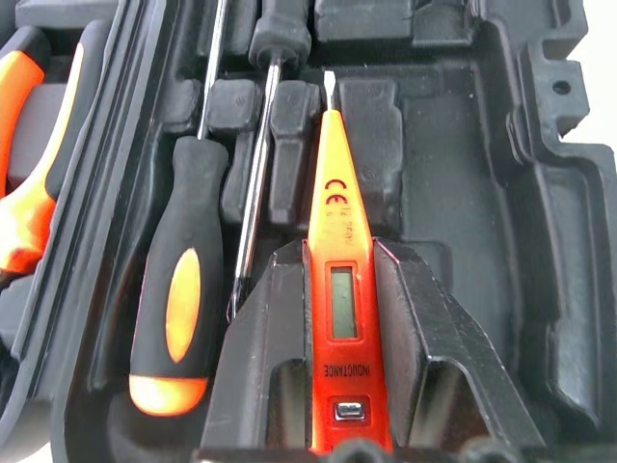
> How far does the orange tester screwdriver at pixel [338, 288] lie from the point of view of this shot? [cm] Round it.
The orange tester screwdriver at pixel [338, 288] is at a depth of 9 cm.
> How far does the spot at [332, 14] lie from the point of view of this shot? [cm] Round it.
The spot at [332, 14] is at a depth of 14 cm.
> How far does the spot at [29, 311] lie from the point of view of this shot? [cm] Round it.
The spot at [29, 311] is at a depth of 11 cm.
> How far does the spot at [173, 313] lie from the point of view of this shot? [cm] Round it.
The spot at [173, 313] is at a depth of 11 cm.
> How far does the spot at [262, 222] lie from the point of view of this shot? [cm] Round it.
The spot at [262, 222] is at a depth of 12 cm.
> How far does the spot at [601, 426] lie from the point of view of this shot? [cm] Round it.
The spot at [601, 426] is at a depth of 8 cm.
